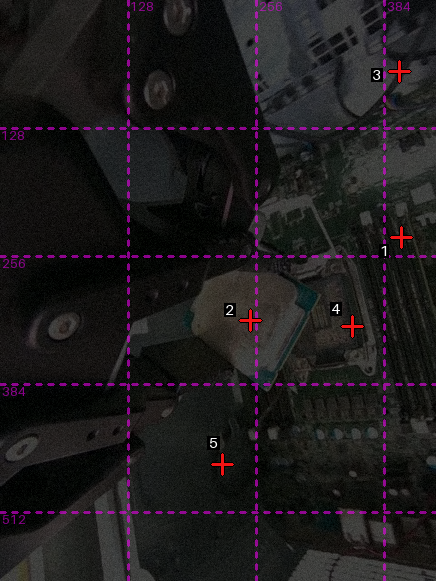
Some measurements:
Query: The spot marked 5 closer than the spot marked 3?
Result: Nope.
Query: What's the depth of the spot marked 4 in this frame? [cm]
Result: 27.6 centimeters.
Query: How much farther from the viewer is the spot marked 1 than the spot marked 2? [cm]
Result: 11.2 centimeters.
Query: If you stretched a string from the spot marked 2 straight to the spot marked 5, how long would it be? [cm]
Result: 20.0 centimeters.
